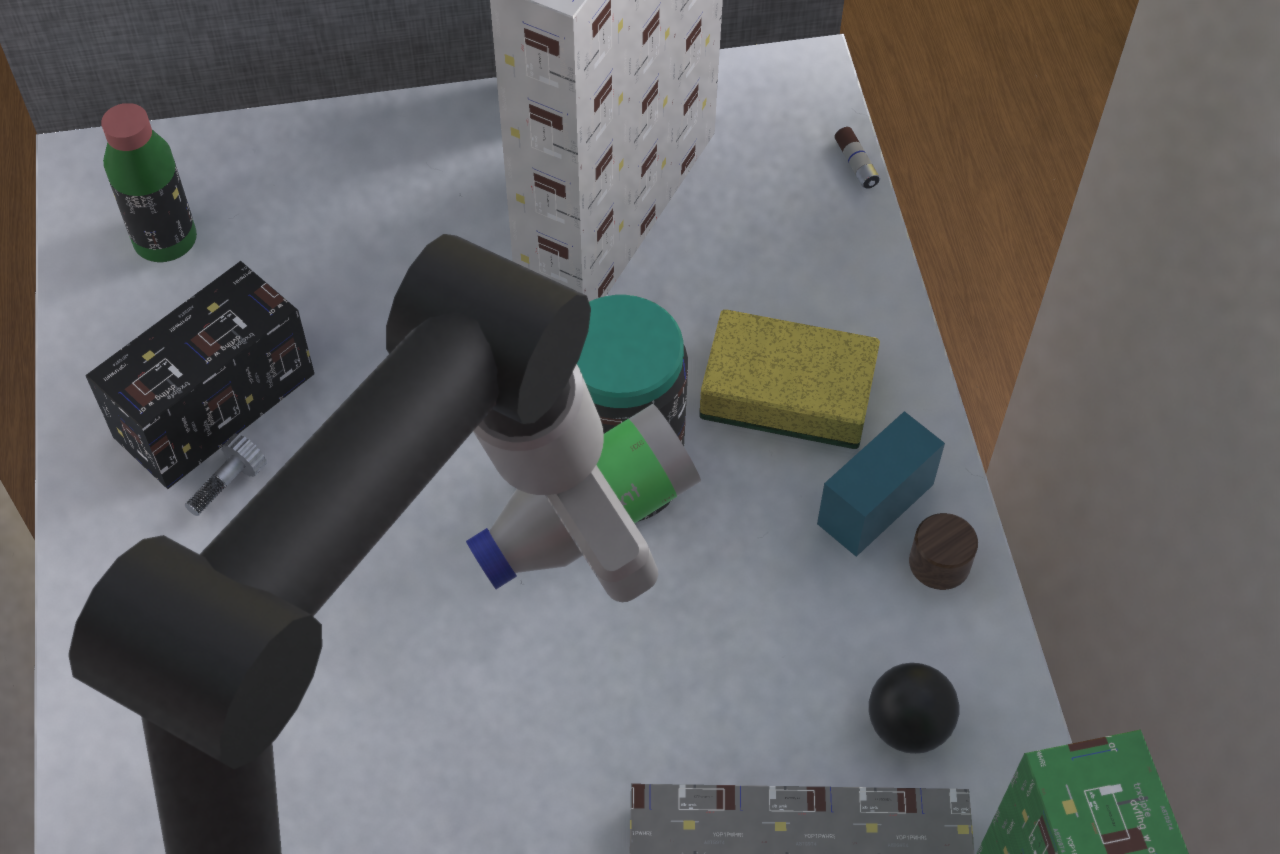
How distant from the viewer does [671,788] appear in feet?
3.402

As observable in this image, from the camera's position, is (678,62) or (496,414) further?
(678,62)

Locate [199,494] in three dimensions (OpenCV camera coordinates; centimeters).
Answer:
(-28.1, 4.3, 116.1)

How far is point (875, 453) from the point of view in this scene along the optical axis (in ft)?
3.749

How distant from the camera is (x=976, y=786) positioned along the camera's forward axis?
3.542ft

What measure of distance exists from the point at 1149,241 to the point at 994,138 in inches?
36.96

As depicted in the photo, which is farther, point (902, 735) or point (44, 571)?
point (44, 571)

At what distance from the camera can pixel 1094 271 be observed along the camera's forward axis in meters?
1.637

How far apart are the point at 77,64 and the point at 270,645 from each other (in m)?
0.883

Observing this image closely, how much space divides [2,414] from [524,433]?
61.03 inches

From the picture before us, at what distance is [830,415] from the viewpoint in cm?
118.0

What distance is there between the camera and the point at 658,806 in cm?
103.1

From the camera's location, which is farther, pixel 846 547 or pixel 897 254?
pixel 897 254

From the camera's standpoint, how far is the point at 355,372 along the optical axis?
123.6 centimetres

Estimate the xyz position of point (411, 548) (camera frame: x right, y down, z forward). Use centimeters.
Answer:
(-14.6, 7.8, 116.3)

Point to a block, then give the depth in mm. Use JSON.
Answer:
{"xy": [880, 483], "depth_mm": 1131}

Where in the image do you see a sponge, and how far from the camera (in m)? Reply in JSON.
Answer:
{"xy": [789, 378], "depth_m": 1.194}

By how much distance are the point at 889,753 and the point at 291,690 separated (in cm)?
54.8

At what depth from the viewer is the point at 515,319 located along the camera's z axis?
70.4cm
